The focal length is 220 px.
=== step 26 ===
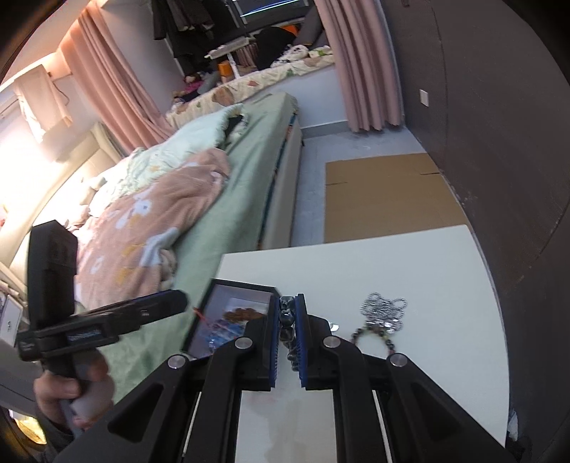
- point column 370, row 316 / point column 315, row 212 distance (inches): 34
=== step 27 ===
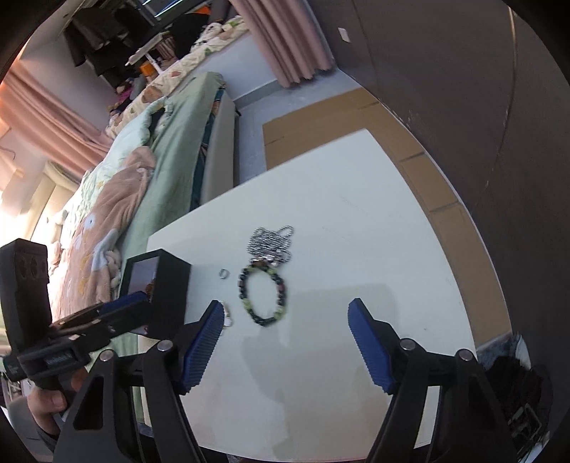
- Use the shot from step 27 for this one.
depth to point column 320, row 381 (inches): 7
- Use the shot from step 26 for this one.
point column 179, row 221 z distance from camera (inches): 19
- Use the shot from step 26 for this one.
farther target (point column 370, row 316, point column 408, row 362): point column 370, row 316
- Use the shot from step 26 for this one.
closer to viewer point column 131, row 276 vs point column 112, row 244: point column 131, row 276
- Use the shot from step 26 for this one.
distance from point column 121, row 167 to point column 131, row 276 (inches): 51
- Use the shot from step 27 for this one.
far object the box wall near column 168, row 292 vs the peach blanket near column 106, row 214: peach blanket
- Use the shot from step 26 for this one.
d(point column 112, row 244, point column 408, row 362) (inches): 28
